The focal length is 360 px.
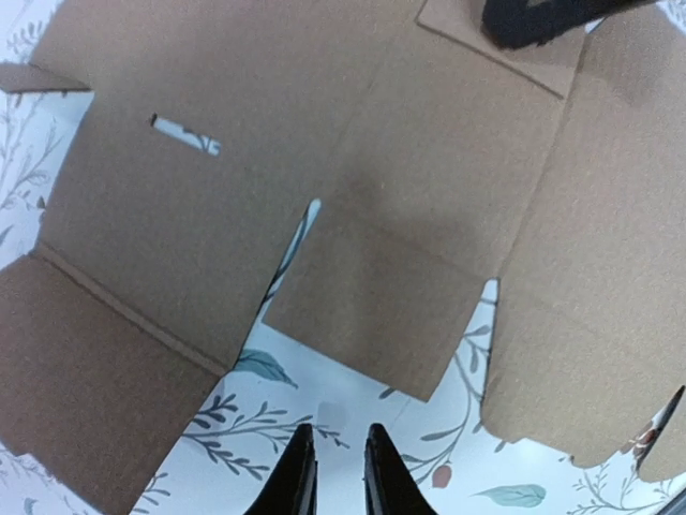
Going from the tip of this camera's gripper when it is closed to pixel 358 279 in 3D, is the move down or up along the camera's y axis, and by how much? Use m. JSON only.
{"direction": "up", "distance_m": 0.044}

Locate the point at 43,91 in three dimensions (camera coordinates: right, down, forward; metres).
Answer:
(-0.128, -0.069, 0.111)

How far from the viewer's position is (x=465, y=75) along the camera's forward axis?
0.339 feet

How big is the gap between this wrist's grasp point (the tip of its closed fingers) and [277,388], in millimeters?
29

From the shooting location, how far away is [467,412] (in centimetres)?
10.6

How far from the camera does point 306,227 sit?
109mm

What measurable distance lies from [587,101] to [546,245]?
55mm

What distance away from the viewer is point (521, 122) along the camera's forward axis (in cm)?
10.2

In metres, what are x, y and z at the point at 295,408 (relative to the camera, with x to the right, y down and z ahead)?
(-0.015, 0.051, 0.111)

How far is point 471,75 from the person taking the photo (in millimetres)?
103

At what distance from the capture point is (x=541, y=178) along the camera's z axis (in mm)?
102

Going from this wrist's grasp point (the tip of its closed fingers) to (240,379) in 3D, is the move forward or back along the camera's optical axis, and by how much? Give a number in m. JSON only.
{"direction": "forward", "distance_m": 0.020}

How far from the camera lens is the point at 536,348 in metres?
0.104

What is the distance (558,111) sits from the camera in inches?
3.97

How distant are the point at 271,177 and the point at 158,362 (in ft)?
0.233

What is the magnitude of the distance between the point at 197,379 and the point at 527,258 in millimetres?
112

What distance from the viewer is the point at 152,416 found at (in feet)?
0.293

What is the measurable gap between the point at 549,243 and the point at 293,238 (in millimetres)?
80

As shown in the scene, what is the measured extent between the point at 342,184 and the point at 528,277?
65mm

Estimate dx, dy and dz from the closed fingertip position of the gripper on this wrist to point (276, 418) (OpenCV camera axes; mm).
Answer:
(-22, 3, 19)

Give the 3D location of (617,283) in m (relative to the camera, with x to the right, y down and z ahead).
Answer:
(0.096, 0.011, 0.101)

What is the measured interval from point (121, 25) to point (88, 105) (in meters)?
0.037
